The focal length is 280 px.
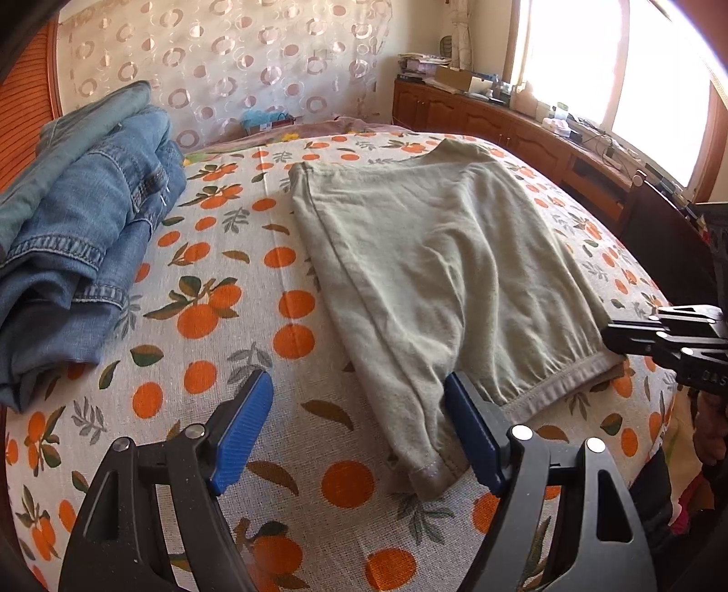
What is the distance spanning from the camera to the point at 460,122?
1370mm

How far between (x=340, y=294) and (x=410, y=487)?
0.326 ft

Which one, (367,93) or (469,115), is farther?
(367,93)

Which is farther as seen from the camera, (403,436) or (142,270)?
(142,270)

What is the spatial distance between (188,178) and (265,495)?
0.320 m

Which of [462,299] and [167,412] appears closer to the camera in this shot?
[167,412]

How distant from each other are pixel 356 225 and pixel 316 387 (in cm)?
11.3

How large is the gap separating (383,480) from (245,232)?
0.599 feet

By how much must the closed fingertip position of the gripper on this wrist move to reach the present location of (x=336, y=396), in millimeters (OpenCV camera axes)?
(-9, 5, -10)

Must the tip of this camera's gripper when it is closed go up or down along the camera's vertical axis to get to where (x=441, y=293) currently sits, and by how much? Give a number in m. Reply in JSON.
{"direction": "up", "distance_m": 0.042}

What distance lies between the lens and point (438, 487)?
0.286 ft

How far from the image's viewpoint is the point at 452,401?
0.101 m

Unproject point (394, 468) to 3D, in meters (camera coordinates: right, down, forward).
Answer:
(0.015, 0.066, 0.101)

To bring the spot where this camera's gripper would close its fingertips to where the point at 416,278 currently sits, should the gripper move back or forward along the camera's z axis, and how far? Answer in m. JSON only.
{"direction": "forward", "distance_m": 0.025}

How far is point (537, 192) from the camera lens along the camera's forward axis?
11.29 inches

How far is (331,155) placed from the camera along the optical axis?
29.0 cm

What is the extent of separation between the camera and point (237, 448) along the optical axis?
0.076 m

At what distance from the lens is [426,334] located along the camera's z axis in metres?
0.131

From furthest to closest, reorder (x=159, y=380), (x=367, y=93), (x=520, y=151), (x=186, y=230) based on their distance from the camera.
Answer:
(x=367, y=93), (x=520, y=151), (x=186, y=230), (x=159, y=380)

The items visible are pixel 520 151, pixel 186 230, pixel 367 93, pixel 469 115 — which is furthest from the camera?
pixel 367 93

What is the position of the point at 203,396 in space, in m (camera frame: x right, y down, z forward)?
(-0.073, 0.043, 0.114)

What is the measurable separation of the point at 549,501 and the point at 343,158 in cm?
34.3

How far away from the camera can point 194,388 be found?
0.116 m

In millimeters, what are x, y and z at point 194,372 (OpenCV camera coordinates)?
(-81, 33, 121)

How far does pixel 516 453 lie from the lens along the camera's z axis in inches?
2.48

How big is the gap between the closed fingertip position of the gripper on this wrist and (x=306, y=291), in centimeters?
5.9

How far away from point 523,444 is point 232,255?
0.188 metres
